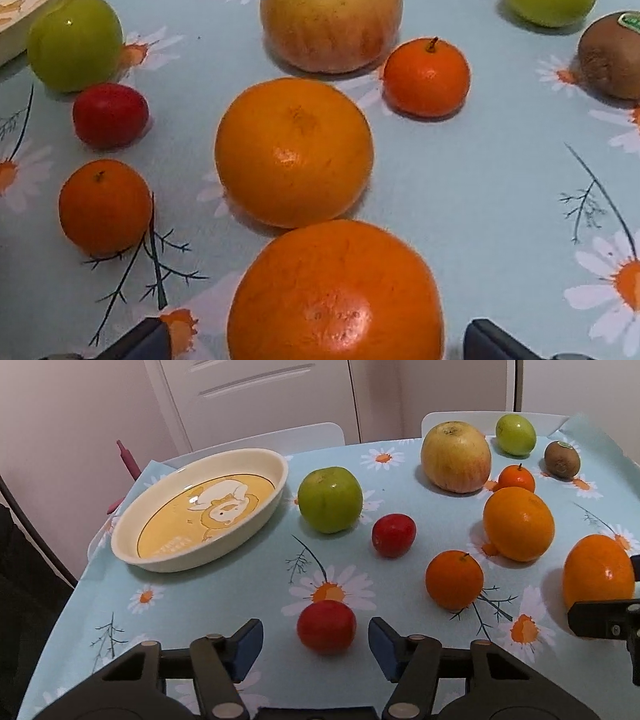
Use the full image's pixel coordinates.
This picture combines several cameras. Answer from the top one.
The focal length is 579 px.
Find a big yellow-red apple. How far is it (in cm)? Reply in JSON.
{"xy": [331, 3], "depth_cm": 25.2}
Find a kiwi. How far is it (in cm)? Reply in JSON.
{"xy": [628, 55], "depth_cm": 24.1}
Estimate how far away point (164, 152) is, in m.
0.258
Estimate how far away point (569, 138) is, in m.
0.247
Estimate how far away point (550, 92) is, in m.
0.271
